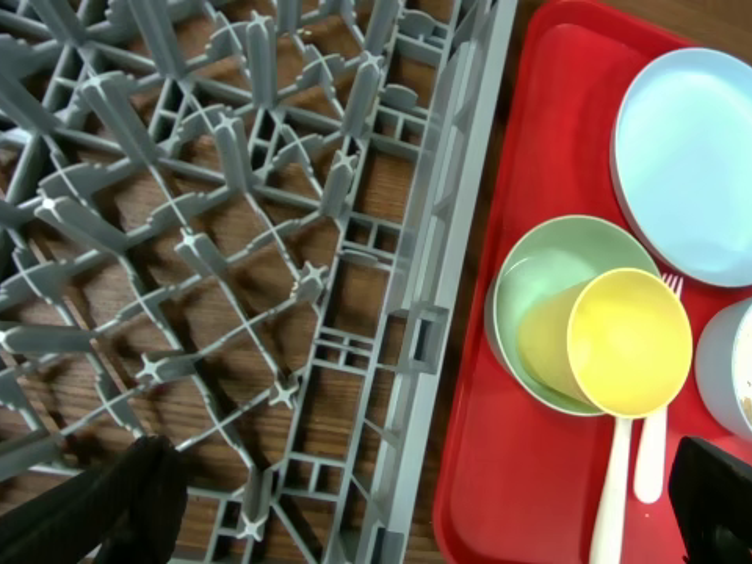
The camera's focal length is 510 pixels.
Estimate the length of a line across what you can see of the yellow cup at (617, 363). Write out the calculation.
Real span ≈ 7.6 cm
Edges: (578, 285), (643, 415)
Span in the image = √((643 - 578)² + (415 - 285)²) = 145 px
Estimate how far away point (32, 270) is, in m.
0.235
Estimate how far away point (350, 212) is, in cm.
30.3
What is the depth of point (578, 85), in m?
0.378
